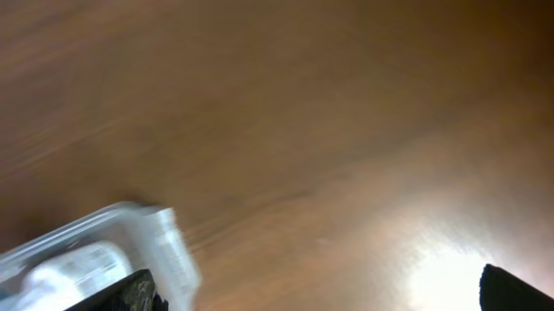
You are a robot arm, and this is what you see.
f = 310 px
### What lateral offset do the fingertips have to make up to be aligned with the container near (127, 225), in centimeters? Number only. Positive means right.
-21.2

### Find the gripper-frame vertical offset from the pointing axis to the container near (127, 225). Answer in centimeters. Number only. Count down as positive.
13.8

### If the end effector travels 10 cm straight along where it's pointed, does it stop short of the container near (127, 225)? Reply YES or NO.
YES

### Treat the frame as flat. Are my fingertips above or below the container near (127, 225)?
below

